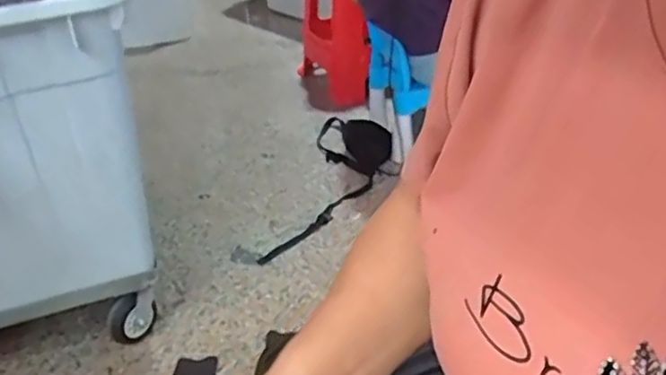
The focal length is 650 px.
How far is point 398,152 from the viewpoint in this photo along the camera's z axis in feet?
6.210

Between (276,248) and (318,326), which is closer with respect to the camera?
(318,326)

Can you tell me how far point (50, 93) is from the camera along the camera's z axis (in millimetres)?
1055

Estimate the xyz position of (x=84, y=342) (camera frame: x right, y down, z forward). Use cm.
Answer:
(-53.0, 33.1, 139.8)

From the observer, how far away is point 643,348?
0.210 metres

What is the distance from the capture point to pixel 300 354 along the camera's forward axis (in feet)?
1.176

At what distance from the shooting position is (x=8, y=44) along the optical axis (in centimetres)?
96.2

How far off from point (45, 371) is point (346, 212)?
80.6cm

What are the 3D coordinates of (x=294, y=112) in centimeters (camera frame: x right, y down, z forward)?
(-12.8, -25.1, 219.4)

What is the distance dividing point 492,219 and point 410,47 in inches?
58.67

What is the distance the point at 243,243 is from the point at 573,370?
146.6 centimetres

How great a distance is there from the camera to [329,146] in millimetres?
2053

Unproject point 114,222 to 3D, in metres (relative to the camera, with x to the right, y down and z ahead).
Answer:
(-0.489, 0.077, 1.465)

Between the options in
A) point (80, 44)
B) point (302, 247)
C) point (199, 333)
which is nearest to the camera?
point (80, 44)

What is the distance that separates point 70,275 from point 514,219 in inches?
53.99

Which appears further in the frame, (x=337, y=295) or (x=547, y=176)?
(x=337, y=295)

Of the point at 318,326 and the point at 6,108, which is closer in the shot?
the point at 318,326

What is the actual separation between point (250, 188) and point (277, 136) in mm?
285

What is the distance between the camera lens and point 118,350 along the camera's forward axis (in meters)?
1.373

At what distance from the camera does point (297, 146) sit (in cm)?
204.0

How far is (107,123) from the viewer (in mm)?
1218

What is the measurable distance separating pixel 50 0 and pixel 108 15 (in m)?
0.083

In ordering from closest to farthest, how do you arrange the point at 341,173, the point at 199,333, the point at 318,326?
the point at 318,326 → the point at 199,333 → the point at 341,173
